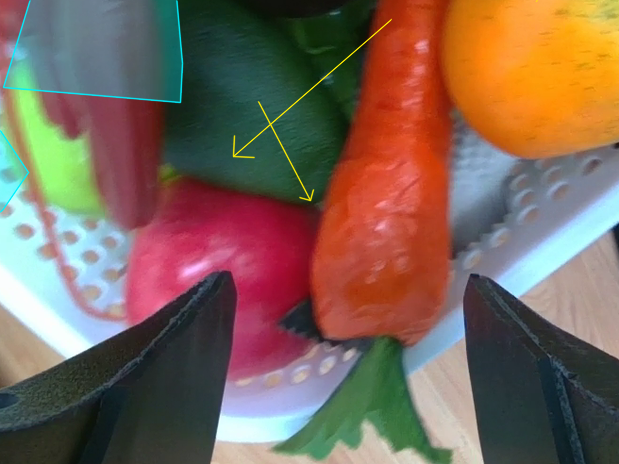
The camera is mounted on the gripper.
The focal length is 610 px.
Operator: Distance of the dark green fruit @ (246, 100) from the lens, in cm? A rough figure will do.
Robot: 17
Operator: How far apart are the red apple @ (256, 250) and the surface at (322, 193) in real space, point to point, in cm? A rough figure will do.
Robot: 3
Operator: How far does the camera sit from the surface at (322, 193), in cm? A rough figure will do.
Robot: 19
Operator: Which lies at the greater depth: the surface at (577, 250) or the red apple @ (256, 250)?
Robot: red apple @ (256, 250)
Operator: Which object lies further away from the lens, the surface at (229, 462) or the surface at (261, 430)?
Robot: surface at (229, 462)
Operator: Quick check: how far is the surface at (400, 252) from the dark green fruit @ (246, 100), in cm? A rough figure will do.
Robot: 6
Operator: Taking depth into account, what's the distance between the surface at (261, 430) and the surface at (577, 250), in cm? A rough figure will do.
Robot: 13
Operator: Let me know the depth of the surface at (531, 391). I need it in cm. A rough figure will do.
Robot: 9
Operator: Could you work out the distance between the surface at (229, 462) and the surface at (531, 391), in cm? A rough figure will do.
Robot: 29
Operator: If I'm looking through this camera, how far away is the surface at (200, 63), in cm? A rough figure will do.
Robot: 17
